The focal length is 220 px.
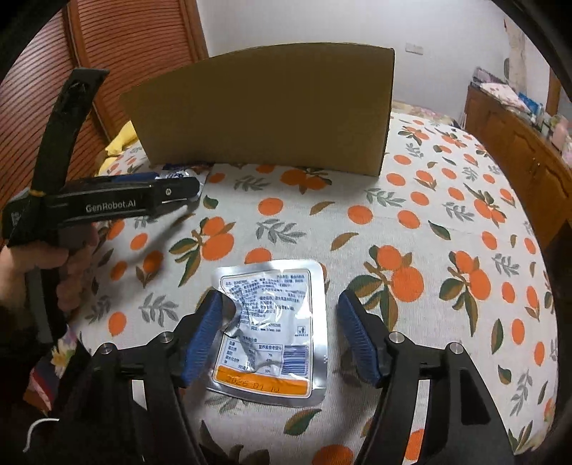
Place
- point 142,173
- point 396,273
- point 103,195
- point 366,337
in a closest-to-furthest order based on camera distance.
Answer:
point 366,337, point 103,195, point 396,273, point 142,173

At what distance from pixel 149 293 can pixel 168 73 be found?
0.205 m

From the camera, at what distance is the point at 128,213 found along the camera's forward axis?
0.115 meters

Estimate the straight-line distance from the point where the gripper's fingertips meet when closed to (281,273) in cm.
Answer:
1.6

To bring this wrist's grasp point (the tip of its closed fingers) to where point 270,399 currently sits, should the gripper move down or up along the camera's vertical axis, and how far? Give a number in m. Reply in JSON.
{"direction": "down", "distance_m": 0.049}

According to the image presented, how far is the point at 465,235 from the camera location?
139 mm

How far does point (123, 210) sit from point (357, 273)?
15.6cm

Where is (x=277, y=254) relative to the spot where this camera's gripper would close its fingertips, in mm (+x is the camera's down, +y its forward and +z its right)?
(-25, 24, -3)

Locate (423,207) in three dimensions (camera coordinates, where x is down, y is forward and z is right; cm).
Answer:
(-2.7, 16.4, 12.8)

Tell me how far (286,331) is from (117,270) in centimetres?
16.1

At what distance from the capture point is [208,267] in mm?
153

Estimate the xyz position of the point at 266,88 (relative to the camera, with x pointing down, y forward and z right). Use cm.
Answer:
(-12.4, 15.4, -1.1)

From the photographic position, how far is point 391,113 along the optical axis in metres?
0.309

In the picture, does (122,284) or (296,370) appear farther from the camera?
(122,284)

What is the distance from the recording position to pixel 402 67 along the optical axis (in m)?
1.283

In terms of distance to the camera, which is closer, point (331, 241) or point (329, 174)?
point (331, 241)

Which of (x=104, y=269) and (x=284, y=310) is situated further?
(x=104, y=269)

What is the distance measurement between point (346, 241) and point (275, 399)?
0.113 m

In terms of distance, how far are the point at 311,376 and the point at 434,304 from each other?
0.294 ft

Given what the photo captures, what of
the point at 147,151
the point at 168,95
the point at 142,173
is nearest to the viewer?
the point at 168,95

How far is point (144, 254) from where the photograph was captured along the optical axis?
0.551ft

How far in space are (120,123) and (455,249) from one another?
1056 millimetres

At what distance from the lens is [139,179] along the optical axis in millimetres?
203

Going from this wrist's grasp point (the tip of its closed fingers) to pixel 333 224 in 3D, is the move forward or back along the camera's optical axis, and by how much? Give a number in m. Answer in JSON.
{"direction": "forward", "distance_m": 0.035}

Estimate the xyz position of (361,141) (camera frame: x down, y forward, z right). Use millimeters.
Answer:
(-83, 170, 71)

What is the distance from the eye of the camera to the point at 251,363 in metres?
0.106

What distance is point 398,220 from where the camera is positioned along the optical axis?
158 mm
